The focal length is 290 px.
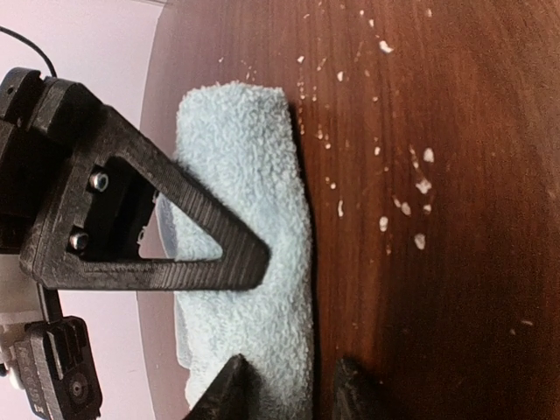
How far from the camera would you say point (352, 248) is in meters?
0.09

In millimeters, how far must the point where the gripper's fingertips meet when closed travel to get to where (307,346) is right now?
11

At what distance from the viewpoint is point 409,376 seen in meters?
0.07

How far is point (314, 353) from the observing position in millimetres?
108

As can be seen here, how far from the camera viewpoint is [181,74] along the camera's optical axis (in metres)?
0.28

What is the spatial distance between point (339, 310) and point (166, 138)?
0.29 metres

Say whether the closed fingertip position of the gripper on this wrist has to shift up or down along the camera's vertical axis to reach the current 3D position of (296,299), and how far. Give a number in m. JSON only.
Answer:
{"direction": "up", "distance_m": 0.026}

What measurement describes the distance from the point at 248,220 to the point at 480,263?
0.07 m

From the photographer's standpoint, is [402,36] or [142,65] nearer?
[402,36]

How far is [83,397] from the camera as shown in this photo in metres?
0.10

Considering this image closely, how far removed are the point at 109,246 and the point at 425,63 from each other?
0.442 ft

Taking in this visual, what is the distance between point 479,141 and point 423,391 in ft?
0.23

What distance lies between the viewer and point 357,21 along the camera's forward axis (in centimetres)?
8.9

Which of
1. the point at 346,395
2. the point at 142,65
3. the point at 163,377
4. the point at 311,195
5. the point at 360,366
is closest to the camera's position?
the point at 346,395

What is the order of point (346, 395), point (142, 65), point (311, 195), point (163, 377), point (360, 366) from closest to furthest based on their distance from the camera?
point (346, 395) → point (360, 366) → point (311, 195) → point (163, 377) → point (142, 65)

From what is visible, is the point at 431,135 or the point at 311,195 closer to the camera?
the point at 431,135

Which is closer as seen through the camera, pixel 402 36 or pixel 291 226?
pixel 402 36

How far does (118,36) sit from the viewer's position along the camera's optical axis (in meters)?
0.51

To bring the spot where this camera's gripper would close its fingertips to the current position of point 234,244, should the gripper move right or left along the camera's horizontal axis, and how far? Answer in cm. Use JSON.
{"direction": "left", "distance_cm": 1.8}

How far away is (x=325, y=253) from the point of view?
10.5 cm

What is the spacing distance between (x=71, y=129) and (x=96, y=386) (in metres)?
0.12

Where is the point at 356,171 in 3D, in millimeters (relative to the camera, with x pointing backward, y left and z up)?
(-93, -22, 15)

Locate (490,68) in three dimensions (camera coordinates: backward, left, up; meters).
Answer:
(-0.055, -0.051, 0.037)

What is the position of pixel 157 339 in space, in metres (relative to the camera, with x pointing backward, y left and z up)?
(-0.370, 0.185, -0.173)

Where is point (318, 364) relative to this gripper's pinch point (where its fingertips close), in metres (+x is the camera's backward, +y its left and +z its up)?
(-0.013, -0.011, -0.004)

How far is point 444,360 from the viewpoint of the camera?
65mm

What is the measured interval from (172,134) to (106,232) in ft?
0.74
